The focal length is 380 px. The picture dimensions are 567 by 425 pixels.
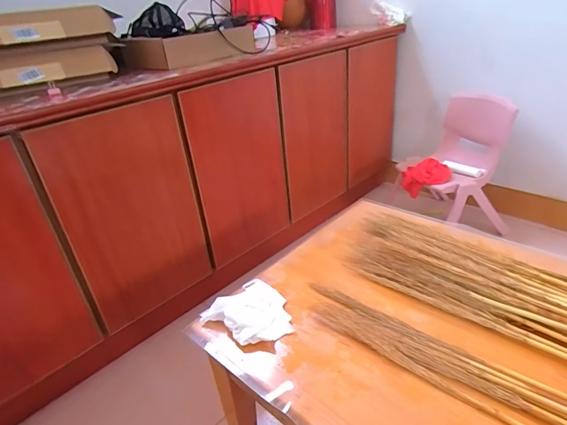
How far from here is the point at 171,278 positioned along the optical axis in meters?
1.15

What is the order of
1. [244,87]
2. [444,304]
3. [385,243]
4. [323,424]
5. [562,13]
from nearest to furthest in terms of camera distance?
[323,424], [444,304], [385,243], [244,87], [562,13]

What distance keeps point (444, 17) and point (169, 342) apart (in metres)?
1.59

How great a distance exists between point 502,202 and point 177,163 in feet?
4.25

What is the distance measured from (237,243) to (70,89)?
742 millimetres

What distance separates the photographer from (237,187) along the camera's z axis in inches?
50.66

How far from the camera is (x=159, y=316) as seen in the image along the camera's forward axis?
1.20 meters

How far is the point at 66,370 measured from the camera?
1.06 meters

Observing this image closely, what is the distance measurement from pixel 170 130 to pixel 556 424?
937 millimetres

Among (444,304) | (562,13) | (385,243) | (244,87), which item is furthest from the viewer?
(562,13)

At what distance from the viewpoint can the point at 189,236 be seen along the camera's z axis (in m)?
1.14

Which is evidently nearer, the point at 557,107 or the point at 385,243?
the point at 385,243

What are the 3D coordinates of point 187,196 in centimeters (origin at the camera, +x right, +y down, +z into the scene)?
(-27.3, -4.7, 108.0)

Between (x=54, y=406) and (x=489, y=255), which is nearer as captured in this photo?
(x=489, y=255)

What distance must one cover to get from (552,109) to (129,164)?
4.977 feet

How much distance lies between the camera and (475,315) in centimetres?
62.9

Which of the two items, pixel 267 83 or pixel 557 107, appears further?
pixel 557 107

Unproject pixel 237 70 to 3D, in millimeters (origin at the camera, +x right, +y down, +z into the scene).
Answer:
(-130, -399, 1060)

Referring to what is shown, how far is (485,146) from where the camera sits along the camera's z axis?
4.416ft

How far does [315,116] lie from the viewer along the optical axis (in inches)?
53.25

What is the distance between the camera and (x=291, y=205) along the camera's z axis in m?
1.44

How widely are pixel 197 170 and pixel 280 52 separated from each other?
17.27 inches

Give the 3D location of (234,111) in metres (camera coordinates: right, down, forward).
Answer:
(-0.146, -0.299, 1.124)
